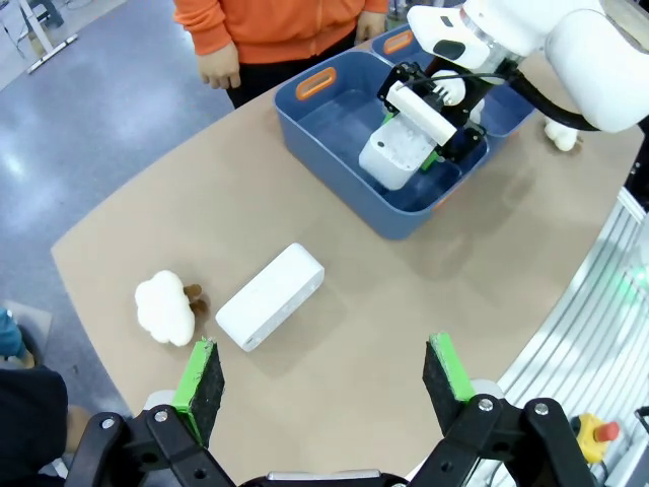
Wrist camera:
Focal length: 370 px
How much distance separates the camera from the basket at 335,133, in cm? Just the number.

57.7

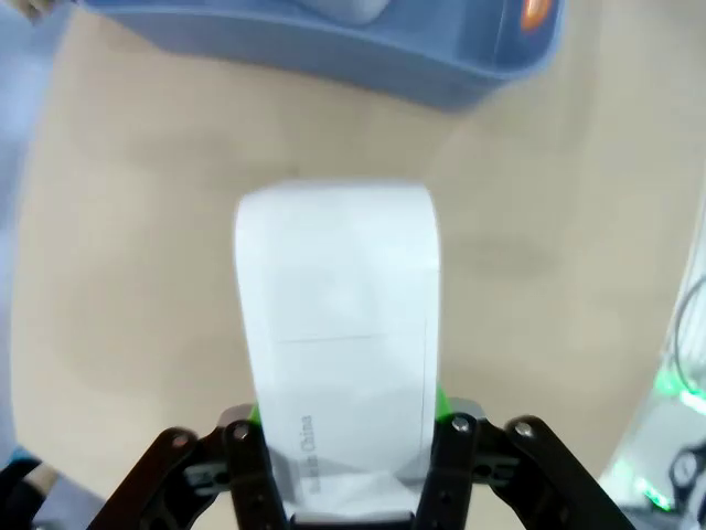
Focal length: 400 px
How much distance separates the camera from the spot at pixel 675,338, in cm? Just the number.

28.1

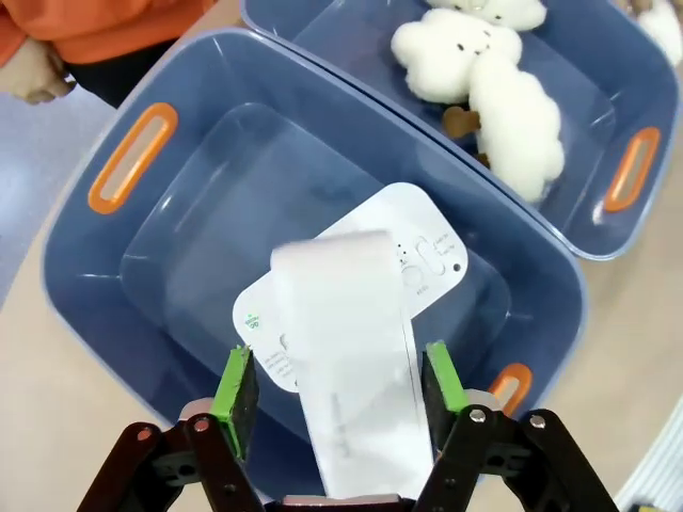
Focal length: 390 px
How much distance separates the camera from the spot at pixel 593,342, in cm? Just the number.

26.9

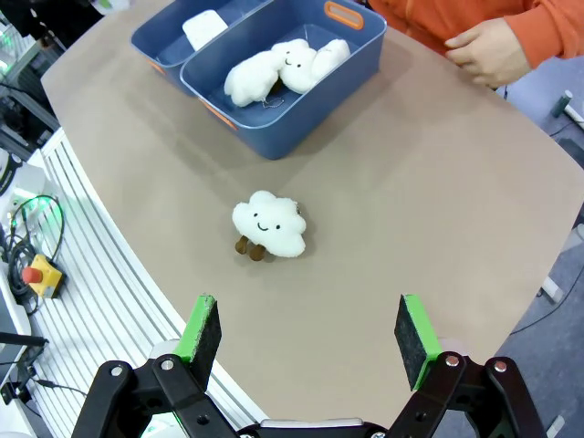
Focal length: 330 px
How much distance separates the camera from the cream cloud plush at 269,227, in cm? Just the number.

40.1

